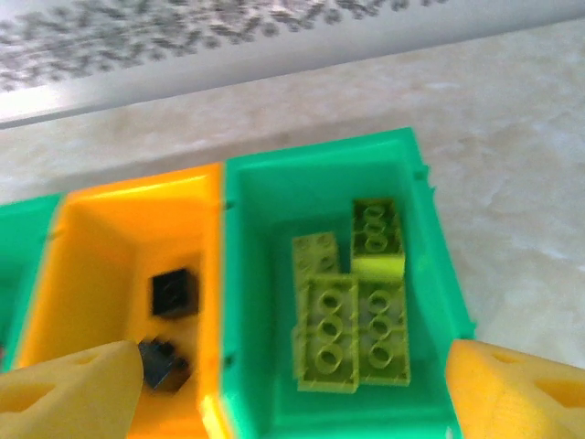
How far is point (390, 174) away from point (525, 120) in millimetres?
144

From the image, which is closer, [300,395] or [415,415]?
[415,415]

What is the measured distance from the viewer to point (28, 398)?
0.071m

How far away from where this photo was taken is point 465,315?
0.166 metres

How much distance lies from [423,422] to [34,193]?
40.8cm

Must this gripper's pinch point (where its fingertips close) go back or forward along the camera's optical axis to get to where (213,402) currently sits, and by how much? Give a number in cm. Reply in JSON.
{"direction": "forward", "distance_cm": 8.0}

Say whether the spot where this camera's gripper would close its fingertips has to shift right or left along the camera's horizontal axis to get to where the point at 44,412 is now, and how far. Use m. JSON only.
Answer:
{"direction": "left", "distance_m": 0.042}

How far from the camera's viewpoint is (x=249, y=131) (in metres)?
0.346

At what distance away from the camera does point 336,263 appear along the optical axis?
0.247 metres

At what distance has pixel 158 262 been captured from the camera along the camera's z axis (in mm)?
299

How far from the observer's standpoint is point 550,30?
32.2 cm

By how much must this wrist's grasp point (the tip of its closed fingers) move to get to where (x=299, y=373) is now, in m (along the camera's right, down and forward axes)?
(0.003, 0.048, 0.105)

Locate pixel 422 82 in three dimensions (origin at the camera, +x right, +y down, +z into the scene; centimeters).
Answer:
(11.9, -12.8, 32.7)

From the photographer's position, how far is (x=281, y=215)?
0.898ft

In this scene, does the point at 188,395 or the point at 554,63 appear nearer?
the point at 188,395

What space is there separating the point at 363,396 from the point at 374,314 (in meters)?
0.048

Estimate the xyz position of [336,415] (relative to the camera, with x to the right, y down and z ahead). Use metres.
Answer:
(0.024, 0.106, 0.197)

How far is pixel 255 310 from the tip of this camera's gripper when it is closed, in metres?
0.121

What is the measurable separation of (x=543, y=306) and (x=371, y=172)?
141 mm

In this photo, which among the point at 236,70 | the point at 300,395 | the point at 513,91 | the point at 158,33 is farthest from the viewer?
the point at 236,70

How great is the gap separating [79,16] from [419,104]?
1.036 ft

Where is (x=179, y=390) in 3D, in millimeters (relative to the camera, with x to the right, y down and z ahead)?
(-79, 117, 250)

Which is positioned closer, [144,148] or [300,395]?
[300,395]

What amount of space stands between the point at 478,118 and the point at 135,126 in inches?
13.15

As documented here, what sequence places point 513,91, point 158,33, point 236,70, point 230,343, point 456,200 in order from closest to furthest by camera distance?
point 230,343 < point 456,200 < point 513,91 < point 158,33 < point 236,70

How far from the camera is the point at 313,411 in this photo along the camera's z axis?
0.673 ft

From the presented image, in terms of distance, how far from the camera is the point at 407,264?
23.7 centimetres
